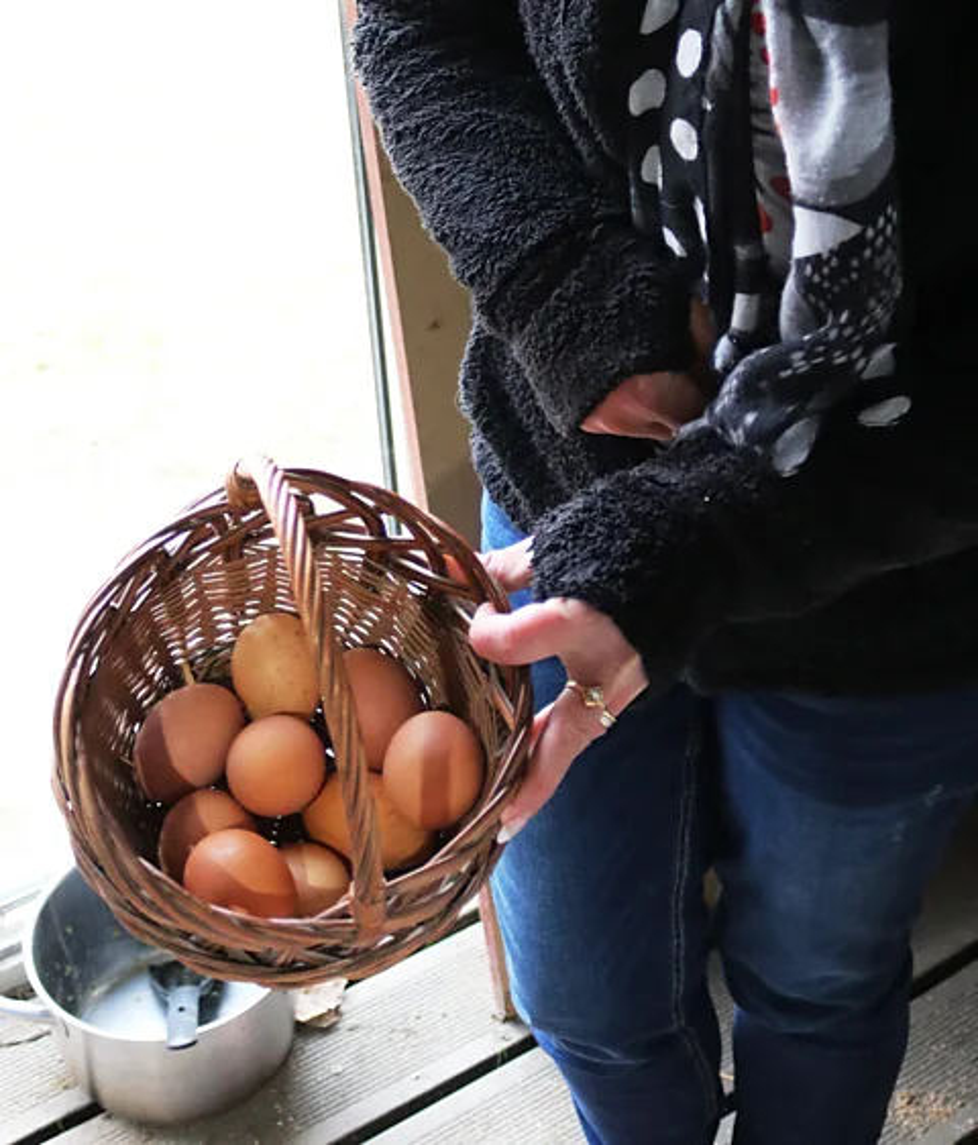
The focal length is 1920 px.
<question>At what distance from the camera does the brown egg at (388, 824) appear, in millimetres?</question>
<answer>826</answer>
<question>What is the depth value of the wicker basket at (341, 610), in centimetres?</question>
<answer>89.7</answer>
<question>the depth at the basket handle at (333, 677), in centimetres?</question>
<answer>71.9</answer>
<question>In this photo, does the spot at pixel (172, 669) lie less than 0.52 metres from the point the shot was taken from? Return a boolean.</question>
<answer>False</answer>
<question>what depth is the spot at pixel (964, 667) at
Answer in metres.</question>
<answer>0.757</answer>
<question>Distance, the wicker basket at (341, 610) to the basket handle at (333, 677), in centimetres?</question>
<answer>18.0</answer>
